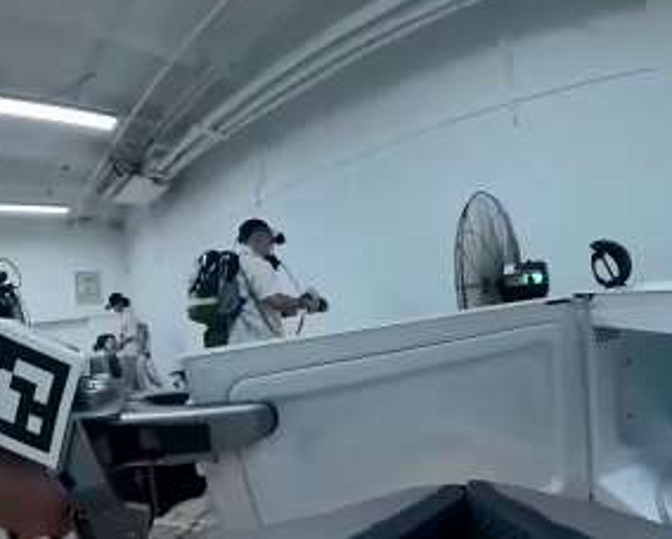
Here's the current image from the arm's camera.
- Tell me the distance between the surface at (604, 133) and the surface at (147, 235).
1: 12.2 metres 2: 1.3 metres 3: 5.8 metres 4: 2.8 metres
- 3
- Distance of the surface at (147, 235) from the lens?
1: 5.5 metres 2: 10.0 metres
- 1
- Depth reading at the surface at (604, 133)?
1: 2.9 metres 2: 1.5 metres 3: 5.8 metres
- 2
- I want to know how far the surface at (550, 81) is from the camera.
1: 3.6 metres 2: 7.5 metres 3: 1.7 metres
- 3
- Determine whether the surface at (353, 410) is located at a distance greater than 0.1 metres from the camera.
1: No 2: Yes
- 2
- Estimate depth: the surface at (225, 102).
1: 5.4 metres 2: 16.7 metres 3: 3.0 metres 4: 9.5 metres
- 3
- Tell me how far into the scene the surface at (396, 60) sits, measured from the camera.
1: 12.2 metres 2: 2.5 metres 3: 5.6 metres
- 2
